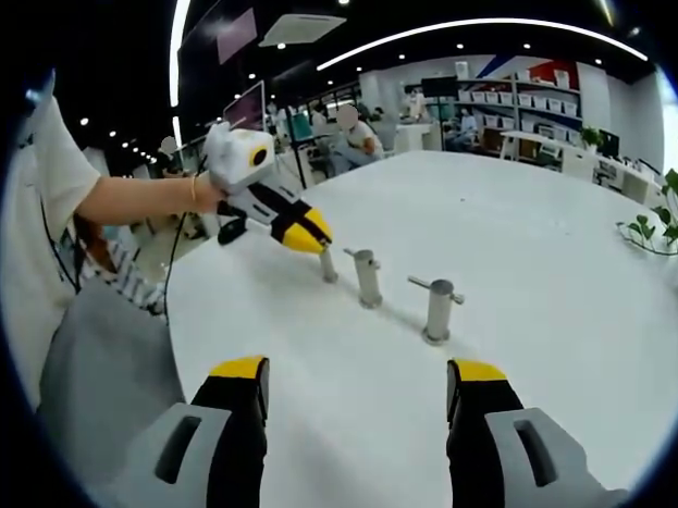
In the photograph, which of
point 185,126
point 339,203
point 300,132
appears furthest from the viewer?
point 185,126

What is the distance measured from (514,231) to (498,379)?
0.35 metres

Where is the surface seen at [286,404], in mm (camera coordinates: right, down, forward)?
(-48, 132, 169)

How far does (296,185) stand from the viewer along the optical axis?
2197mm

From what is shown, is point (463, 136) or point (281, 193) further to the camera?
point (463, 136)

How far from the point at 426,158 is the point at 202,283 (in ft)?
3.01

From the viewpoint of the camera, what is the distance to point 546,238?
0.27 meters

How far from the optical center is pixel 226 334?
0.843ft

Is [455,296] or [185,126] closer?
[455,296]

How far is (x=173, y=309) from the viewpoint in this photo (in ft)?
1.07

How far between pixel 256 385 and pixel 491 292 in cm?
25.5

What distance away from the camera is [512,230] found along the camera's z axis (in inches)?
12.35

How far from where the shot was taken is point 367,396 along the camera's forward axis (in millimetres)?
164

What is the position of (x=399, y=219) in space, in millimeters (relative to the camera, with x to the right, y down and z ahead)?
(115, -66, 423)

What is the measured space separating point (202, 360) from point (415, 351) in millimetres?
242

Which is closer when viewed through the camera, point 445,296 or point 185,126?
point 445,296

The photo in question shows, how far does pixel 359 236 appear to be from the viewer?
0.40 m

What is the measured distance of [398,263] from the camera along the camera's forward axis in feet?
1.01

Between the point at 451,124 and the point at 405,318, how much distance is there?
15.462ft

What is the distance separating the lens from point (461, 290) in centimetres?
23.9

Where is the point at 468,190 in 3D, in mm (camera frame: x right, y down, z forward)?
(315, -158, 487)

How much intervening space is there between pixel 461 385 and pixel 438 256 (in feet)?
0.82

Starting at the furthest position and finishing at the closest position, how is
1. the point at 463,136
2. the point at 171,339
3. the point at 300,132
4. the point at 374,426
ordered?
the point at 463,136 → the point at 300,132 → the point at 171,339 → the point at 374,426
